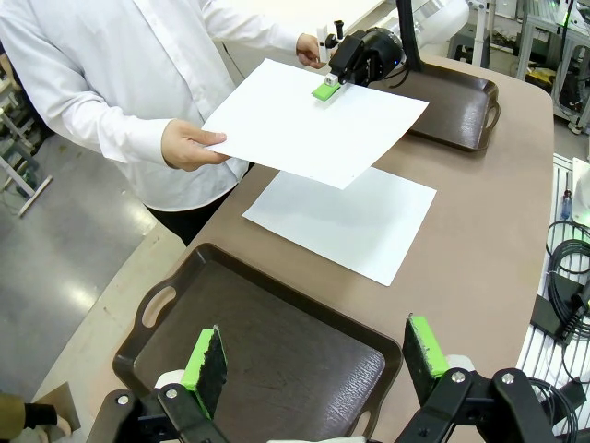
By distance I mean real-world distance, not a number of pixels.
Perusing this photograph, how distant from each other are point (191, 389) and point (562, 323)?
28.37 inches

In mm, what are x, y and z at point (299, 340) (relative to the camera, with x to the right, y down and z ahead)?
(6, 169, 475)

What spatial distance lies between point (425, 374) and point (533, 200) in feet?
1.985

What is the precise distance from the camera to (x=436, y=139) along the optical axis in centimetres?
63.5

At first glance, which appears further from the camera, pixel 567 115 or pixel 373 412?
pixel 567 115

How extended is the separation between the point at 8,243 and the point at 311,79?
300.3 cm

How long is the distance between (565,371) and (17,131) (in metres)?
4.413

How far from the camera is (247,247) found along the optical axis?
1.925 ft

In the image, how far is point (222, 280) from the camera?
555mm

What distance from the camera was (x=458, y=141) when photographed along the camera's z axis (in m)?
0.636

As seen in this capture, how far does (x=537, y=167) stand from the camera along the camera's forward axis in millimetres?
573

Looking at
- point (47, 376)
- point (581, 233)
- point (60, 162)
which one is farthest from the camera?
point (60, 162)

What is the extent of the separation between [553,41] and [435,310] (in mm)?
2636

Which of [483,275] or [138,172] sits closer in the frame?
[483,275]

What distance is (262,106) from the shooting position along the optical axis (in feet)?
1.627

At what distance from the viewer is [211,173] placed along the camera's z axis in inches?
30.63

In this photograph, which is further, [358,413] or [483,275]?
[483,275]

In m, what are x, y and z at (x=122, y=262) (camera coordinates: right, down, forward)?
(-1.000, 0.213, 1.748)

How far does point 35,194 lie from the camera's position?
2334 millimetres

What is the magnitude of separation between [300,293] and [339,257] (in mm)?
97

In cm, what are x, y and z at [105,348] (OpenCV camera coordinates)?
(-97.4, 63.1, 144.5)

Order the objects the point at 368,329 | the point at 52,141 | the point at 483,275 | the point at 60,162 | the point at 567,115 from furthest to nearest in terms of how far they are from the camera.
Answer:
1. the point at 52,141
2. the point at 60,162
3. the point at 567,115
4. the point at 483,275
5. the point at 368,329

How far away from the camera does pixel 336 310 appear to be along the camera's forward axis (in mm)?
467
